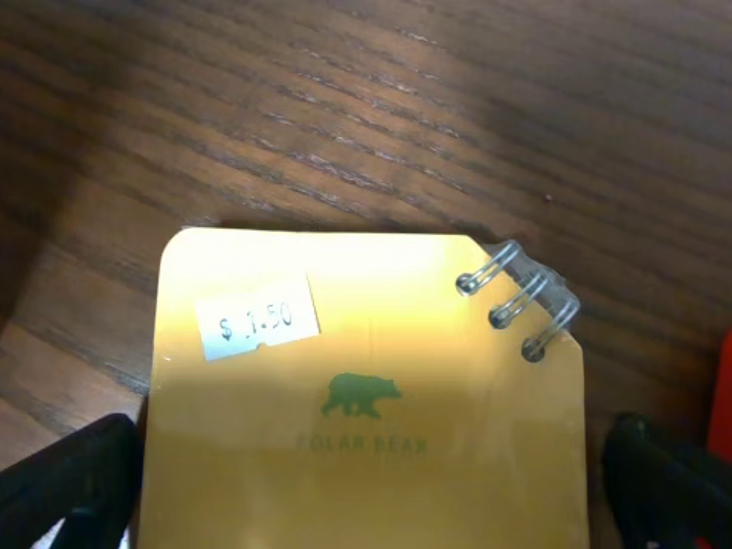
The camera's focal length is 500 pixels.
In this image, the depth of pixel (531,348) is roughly 9 centimeters.
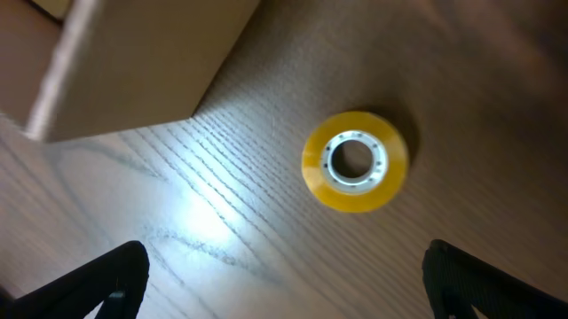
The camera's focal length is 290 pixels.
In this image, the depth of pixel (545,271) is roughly 17 centimeters.
